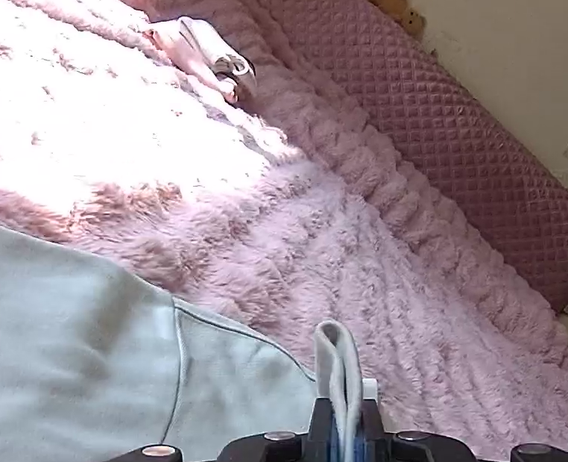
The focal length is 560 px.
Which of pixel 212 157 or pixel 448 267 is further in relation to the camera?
pixel 448 267

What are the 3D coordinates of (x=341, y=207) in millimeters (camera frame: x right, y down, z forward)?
(119, -49, 1169)

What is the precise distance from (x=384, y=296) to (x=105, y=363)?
1.968 feet

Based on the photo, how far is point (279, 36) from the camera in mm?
1864

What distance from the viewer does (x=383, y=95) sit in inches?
75.66

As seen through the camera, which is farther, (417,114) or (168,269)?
(417,114)

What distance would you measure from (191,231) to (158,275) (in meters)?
0.115

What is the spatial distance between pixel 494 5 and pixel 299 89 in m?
1.009

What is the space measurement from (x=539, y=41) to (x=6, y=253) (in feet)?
7.490

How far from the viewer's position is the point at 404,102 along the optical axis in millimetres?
1923

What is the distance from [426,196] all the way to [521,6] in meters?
1.016

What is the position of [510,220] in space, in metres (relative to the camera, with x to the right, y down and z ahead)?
(0.820, -0.048, 1.909)

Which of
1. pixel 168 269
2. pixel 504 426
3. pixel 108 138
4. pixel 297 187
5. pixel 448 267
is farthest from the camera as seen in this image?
pixel 448 267

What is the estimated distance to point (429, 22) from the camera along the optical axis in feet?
6.912

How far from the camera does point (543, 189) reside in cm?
192.3

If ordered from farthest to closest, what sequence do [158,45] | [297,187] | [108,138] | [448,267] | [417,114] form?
[417,114]
[448,267]
[158,45]
[297,187]
[108,138]

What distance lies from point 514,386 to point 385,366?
0.557 m

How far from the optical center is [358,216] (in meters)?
1.239

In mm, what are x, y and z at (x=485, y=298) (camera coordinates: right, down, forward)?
(579, 189, 1524)

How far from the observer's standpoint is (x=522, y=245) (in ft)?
6.253

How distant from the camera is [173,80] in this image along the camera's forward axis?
91.0 centimetres

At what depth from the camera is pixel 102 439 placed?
204 mm

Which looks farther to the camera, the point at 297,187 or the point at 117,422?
the point at 297,187
